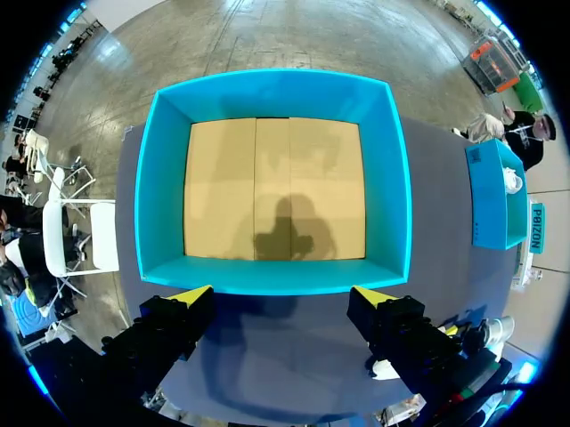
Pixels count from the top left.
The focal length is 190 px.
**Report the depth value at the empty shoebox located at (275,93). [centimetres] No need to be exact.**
26 centimetres.

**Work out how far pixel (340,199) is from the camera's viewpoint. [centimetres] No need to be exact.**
34 centimetres.

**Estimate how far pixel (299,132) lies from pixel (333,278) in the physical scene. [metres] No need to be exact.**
0.27 metres.

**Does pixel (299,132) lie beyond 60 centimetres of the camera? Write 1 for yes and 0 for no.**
0

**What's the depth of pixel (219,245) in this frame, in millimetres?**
339 millimetres.

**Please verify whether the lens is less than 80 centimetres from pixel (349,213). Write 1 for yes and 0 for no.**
1

